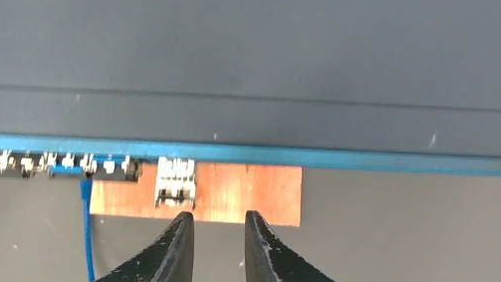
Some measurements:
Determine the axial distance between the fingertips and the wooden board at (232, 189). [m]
About 0.169m
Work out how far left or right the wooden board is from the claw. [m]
Right: 0.008m
